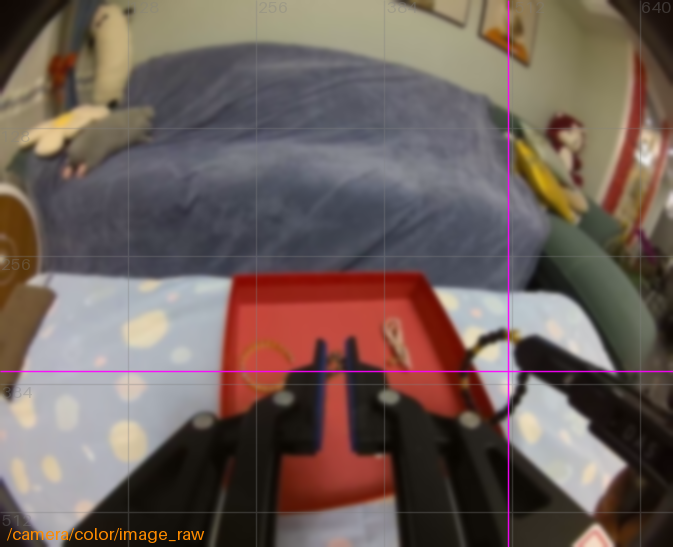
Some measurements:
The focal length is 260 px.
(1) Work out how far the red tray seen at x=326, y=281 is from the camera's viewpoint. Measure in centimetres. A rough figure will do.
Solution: roughly 31 centimeters
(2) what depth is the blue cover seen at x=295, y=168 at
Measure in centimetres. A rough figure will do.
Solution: roughly 70 centimeters
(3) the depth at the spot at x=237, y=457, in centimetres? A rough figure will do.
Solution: roughly 5 centimeters
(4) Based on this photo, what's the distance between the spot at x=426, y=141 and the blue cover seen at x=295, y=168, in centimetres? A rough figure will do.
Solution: roughly 68 centimeters
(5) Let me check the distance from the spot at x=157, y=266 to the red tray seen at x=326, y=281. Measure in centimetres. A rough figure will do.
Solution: roughly 71 centimeters
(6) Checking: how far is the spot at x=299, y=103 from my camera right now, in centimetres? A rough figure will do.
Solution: roughly 87 centimeters
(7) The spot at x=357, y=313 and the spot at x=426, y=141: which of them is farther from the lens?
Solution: the spot at x=426, y=141
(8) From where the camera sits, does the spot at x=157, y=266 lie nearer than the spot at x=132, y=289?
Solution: no
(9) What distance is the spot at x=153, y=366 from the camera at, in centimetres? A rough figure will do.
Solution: roughly 22 centimeters
